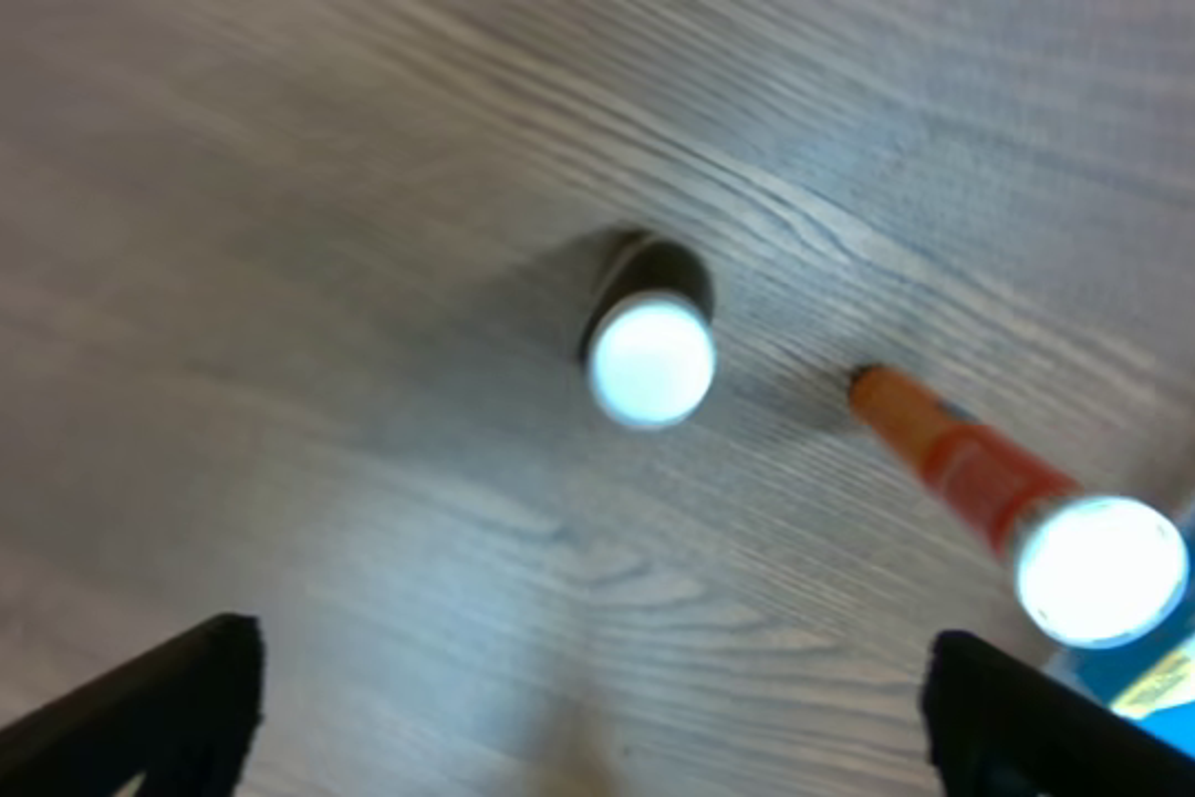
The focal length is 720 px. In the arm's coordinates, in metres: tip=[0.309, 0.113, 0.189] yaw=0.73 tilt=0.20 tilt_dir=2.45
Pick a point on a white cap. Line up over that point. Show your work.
White cap: pixel (649, 364)
Where the gripper would land: (605, 358)
Offset right in the picture ~ 0.012 m
Offset up in the picture ~ 0.022 m
Picture right, in the arm's axes = (cos(yaw), sin(yaw)) = (cos(0.73), sin(0.73)) = (0.745, 0.667)
Picture up, in the arm's axes = (-sin(yaw), cos(yaw)) = (-0.667, 0.745)
Move = offset right * picture right + offset up * picture up = 0.012 * (0.745, 0.667) + 0.022 * (-0.667, 0.745) = (-0.006, 0.024) m
New position = tip + move = (0.309, 0.113) + (-0.006, 0.024) = (0.303, 0.137) m
Length of the move = sqrt((-0.006)**2 + 0.024**2) = 0.025 m
Lined up to begin with (within 0.02 m)? 0.025 >= 0.02, so no
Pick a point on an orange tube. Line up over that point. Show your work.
Orange tube: pixel (979, 472)
Where the gripper would land: (605, 358)
Offset right in the picture ~ 0.101 m
Offset up in the picture ~ -0.010 m
Picture right, in the arm's axes = (cos(yaw), sin(yaw)) = (cos(0.73), sin(0.73)) = (0.745, 0.667)
Picture up, in the arm's axes = (-sin(yaw), cos(yaw)) = (-0.667, 0.745)
Move = offset right * picture right + offset up * picture up = 0.101 * (0.745, 0.667) + (-0.010) * (-0.667, 0.745) = (0.082, 0.060) m
New position = tip + move = (0.309, 0.113) + (0.082, 0.060) = (0.391, 0.173) m
Length of the move = sqrt(0.082**2 + 0.060**2) = 0.102 m
Lined up to begin with (within 0.02 m)? 0.102 >= 0.02, so no
